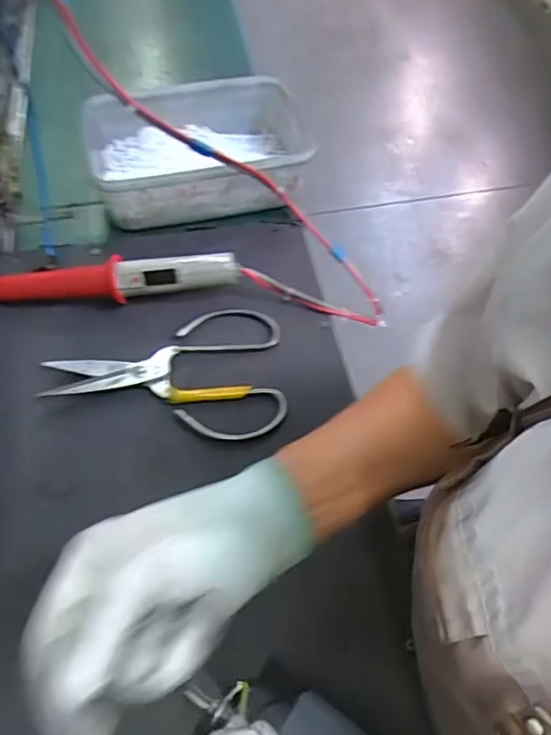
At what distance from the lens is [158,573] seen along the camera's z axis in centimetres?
25.9

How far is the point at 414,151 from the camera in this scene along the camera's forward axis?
1965 millimetres

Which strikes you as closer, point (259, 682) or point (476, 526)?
point (476, 526)

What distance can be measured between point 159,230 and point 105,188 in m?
0.068

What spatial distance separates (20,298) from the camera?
516 millimetres

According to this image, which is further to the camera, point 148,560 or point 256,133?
point 256,133

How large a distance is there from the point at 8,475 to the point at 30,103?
0.527m

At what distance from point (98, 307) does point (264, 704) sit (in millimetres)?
370

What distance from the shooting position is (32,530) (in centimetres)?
41.4

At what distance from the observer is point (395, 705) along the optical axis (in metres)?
0.329

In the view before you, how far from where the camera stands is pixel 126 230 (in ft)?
1.915

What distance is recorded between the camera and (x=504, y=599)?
0.679 feet

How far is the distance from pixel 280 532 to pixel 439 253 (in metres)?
1.484

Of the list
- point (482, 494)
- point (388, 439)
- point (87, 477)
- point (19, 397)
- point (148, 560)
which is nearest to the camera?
point (482, 494)

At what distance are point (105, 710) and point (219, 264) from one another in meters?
0.361

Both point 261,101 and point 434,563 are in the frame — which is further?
point 261,101

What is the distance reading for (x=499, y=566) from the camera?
21.1 centimetres

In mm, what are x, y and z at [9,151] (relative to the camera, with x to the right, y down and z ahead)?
(-326, -264, 696)

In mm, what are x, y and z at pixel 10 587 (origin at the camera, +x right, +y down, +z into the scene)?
(-182, 151, 386)

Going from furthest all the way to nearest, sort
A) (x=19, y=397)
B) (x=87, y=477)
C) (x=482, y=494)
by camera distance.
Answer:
1. (x=19, y=397)
2. (x=87, y=477)
3. (x=482, y=494)

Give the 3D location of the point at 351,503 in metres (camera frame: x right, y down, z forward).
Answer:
(0.044, 0.079, 0.323)

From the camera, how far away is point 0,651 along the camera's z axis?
36.1 centimetres

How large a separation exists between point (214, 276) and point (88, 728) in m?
0.359
